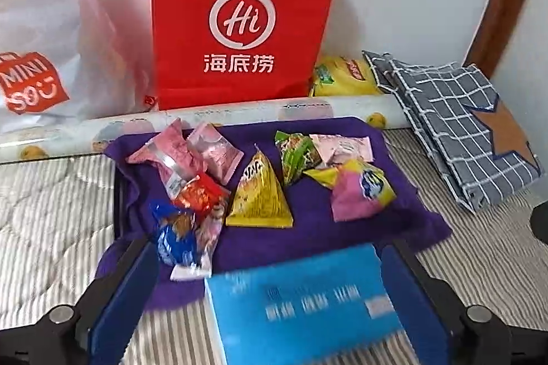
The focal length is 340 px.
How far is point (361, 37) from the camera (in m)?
0.602
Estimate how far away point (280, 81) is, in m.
0.486
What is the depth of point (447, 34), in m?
0.642
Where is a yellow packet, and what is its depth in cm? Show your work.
Pixel: (258, 205)
Endpoints: (259, 226), (262, 152)
Size in the image = √((262 - 259)² + (226 - 152)²) = 74 px
Real size ≈ 7.9 cm
Depth = focal length × real size / size in the image = 340 × 7.9 / 74 = 36.3 cm
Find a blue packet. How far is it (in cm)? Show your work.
Pixel: (175, 240)
Endpoints: (171, 204), (179, 264)
Size in the image = √((179 - 171)² + (264 - 204)²) = 61 px
Real size ≈ 5.6 cm
Depth = focal length × real size / size in the image = 340 × 5.6 / 61 = 31.2 cm
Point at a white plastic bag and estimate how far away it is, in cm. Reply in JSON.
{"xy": [26, 37], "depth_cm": 29.2}
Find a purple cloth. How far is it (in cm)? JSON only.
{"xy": [243, 248], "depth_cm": 34.2}
